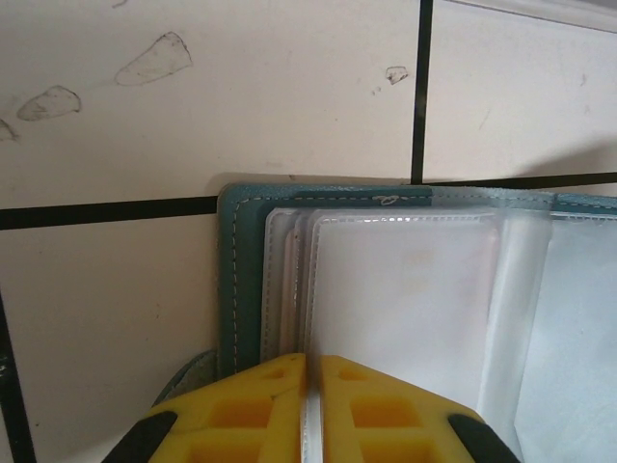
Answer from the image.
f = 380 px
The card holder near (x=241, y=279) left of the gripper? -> yes
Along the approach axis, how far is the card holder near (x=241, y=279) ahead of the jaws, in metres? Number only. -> 0.006
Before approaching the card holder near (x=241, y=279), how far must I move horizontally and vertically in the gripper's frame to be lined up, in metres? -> left 0.017, up 0.023
